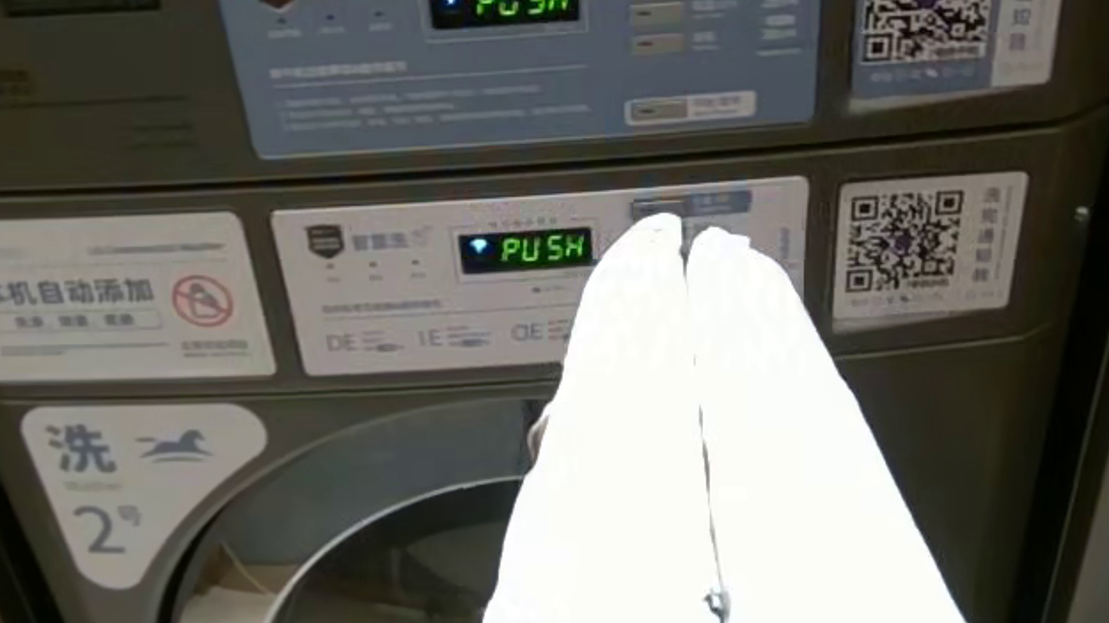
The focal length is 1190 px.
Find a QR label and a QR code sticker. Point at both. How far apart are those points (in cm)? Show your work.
QR label: at (927, 229), depth ~ 63.9 cm
QR code sticker: at (927, 7), depth ~ 56.8 cm
Offset in the image plane ~ 10.2 cm
Depth offset = 63.9 - 56.8 = 7.1 cm
Distance = sqrt(offset in the image plane**2 + depth offset**2) = sqrt(10.2**2 + 7.1**2) = 12.4 cm
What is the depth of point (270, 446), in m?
0.70
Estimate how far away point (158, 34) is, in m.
0.56
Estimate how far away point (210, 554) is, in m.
0.76
